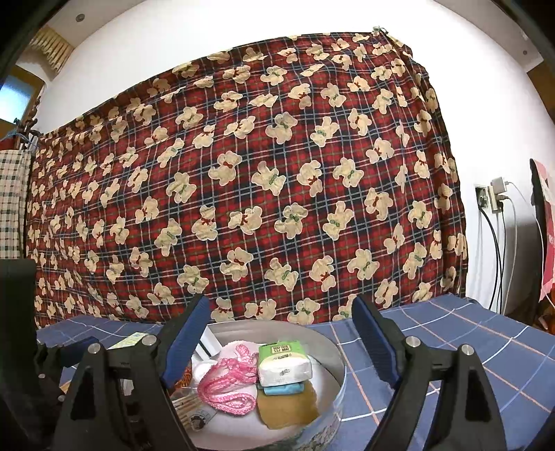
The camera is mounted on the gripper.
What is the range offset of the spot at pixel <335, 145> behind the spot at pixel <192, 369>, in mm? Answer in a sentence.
The front-to-back separation from the spot at pixel <192, 369> back to the spot at pixel <335, 145> is 246 mm.
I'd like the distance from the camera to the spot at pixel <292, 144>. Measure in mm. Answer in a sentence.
The camera is separated from the spot at pixel <292, 144> by 446 mm.
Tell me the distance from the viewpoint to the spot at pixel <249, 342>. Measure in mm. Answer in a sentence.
Seen from the camera, the spot at pixel <249, 342> lies at a depth of 321 mm.
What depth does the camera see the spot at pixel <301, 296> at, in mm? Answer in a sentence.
From where the picture was taken, the spot at pixel <301, 296> is about 465 mm away.
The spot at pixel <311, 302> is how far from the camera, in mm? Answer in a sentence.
In this image, the depth of the spot at pixel <311, 302> is roughly 465 mm.
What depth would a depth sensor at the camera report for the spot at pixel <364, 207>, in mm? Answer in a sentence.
The spot at pixel <364, 207> is at a depth of 454 mm.
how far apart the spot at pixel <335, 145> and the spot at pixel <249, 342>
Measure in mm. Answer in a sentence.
The direct distance between the spot at pixel <335, 145> and the spot at pixel <249, 342> works out to 447 mm.
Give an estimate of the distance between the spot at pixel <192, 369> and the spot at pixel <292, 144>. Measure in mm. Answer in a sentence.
The segment joining the spot at pixel <192, 369> and the spot at pixel <292, 144> has a length of 460 mm.
